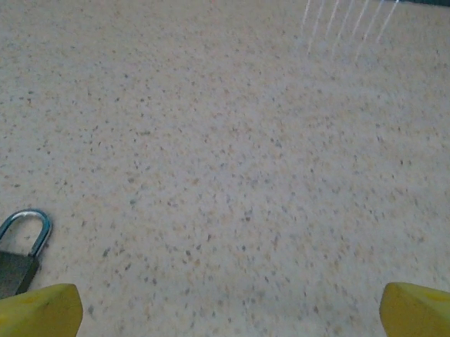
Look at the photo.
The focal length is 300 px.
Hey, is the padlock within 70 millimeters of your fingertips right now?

no

